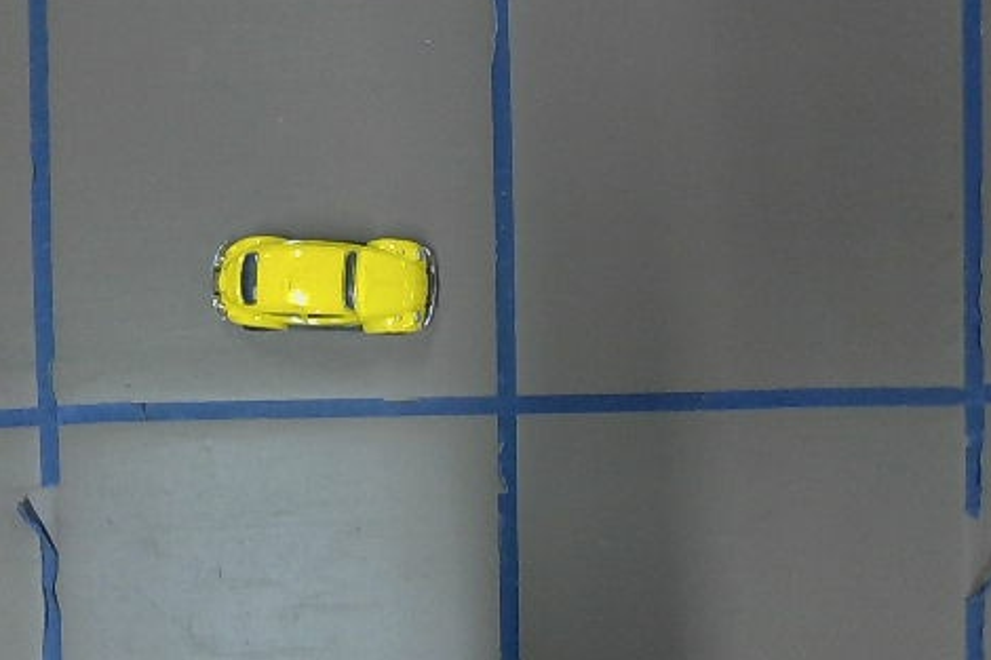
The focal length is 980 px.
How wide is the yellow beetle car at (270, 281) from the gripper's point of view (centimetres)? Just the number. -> 4
